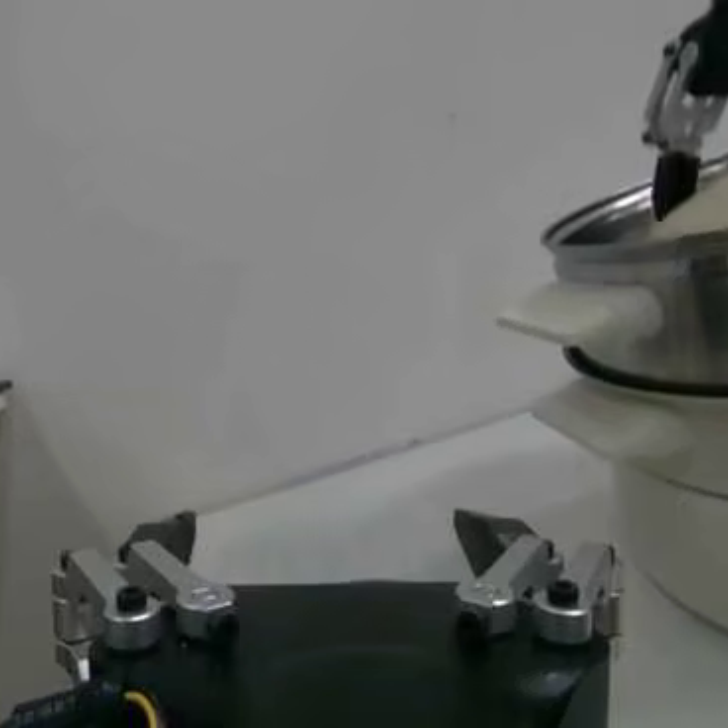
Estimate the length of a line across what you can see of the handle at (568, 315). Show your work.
Physical size ≈ 8.1 cm
Edges: (501, 315), (661, 315)
Size in pixels = 661 - 501 = 160 px
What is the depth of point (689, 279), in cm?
26.3
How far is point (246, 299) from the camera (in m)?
0.69
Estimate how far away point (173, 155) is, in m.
0.66
